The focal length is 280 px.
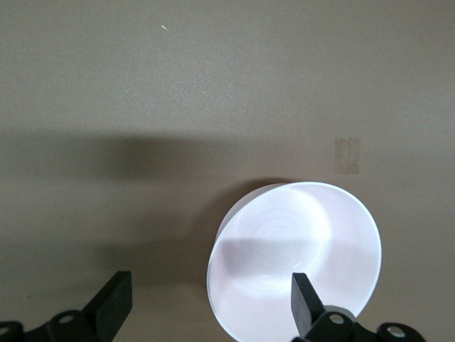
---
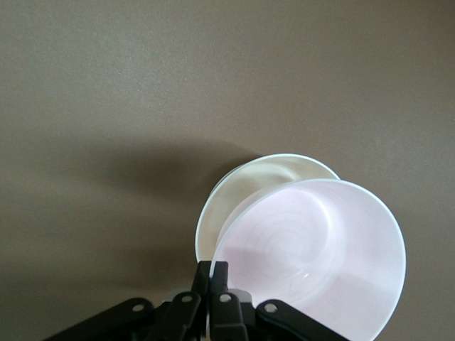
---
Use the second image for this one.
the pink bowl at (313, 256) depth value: 204 millimeters
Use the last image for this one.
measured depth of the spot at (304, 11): 207 millimeters
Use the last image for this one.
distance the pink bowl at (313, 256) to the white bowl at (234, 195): 74 millimeters
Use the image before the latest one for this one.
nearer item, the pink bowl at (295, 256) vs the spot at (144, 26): The spot at (144, 26)
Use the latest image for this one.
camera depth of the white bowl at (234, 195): 215 millimeters
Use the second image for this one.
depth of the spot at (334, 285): 190 millimeters
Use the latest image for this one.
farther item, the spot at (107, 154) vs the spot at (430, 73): The spot at (430, 73)
